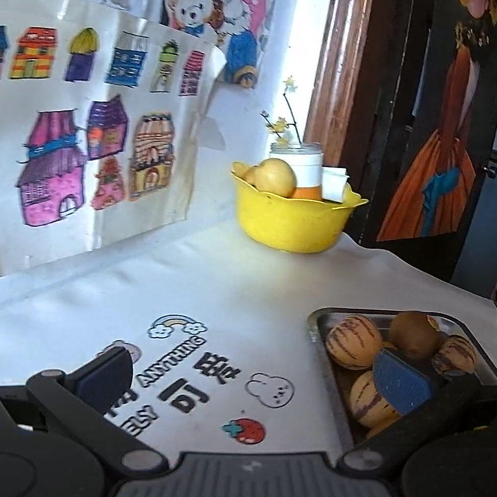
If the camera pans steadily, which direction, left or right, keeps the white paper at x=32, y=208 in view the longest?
Left.
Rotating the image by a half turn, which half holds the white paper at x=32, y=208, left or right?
Right.
